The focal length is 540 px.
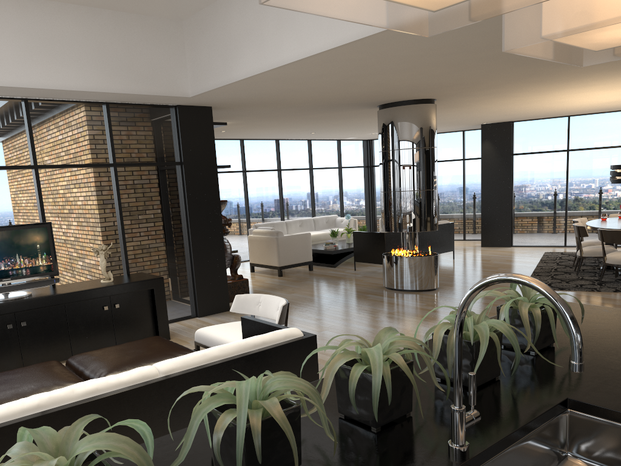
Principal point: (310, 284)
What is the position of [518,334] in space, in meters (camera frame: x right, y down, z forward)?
(0.72, 0.17, 1.85)

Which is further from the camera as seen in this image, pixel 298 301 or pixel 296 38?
pixel 298 301

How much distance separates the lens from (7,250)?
530 centimetres

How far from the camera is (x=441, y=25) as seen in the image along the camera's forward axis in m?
1.37

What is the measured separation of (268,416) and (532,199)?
39.1 ft

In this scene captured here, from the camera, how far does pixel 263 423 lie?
1.09 m

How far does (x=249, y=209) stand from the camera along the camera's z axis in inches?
484

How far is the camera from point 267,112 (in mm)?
7863

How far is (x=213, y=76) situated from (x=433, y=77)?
2.40 meters

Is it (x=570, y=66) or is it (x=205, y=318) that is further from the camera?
(x=205, y=318)

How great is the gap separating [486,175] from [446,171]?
1.79 m

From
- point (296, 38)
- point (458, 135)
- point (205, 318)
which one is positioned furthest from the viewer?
point (458, 135)

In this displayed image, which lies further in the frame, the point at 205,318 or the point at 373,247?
the point at 373,247

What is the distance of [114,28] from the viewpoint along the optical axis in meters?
5.57

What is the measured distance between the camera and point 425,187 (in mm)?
7653

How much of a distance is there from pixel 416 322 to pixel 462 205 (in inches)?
321

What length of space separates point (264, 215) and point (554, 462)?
37.6 feet

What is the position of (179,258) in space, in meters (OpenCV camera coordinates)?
(-1.71, -0.33, 7.02)

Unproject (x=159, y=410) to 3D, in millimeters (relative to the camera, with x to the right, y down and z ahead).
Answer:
(-767, 642, 2726)

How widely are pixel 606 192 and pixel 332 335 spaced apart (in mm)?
8114

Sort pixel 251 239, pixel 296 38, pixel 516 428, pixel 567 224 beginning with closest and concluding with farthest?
pixel 516 428 → pixel 296 38 → pixel 251 239 → pixel 567 224

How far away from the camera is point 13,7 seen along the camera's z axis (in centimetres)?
497

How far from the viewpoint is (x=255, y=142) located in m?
12.2
